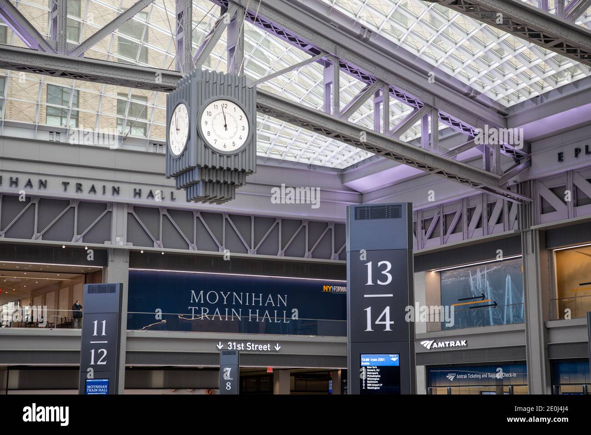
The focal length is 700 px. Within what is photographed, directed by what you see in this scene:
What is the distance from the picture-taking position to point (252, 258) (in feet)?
132

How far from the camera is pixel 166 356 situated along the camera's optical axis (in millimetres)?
35500

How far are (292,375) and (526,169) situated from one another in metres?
26.5

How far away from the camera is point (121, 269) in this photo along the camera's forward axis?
36.4 m

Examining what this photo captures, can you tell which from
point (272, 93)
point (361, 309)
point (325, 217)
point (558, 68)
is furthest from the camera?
point (325, 217)

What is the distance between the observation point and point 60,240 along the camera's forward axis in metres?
35.4

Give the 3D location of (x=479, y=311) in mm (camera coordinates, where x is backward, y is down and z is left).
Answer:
(-34000, 4554, -8965)

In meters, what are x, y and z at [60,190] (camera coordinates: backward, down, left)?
(-35.19, -1.36, 11.87)

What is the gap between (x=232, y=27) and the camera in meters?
22.5

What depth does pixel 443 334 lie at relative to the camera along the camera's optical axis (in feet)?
116

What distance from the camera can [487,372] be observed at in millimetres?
33719

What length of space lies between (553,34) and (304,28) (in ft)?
31.7

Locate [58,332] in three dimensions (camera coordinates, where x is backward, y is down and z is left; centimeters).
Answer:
(-3388, 560, 1152)

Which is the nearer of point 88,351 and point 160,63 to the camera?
point 88,351

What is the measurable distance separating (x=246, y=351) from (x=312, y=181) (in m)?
10.5

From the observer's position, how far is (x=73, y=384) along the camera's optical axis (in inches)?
1549

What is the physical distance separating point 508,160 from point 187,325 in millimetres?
17695

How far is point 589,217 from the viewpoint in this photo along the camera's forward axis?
28.7 metres

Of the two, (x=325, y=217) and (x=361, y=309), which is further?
(x=325, y=217)

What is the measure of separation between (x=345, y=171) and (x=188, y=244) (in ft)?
33.1

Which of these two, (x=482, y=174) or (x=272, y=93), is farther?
(x=482, y=174)

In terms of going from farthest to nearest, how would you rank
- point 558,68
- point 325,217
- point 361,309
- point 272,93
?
point 325,217 → point 558,68 → point 272,93 → point 361,309
